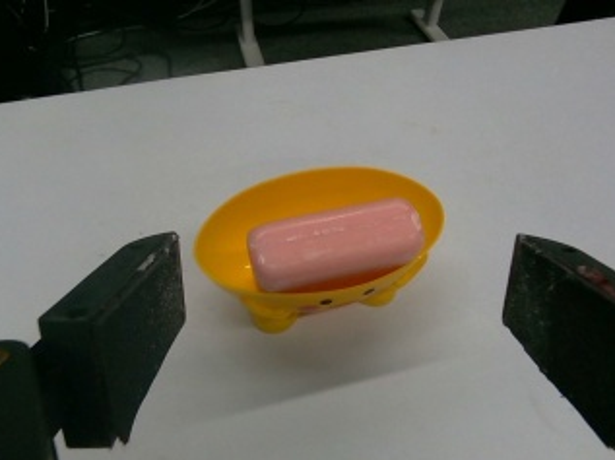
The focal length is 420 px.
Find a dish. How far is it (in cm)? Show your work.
Position in the image: (229, 249)
Opposite edges: (207, 273), (443, 211)
Apparent span = sqrt((443 - 207)^2 + (273 - 211)^2) = 244 px
Actual span ≈ 12.4 cm
Distance = focal length * actual span / apparent span = 420 * 12.4 / 244 = 21.3 cm
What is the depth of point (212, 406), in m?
0.211
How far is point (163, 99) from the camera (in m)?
0.356
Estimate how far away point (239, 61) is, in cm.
164.8
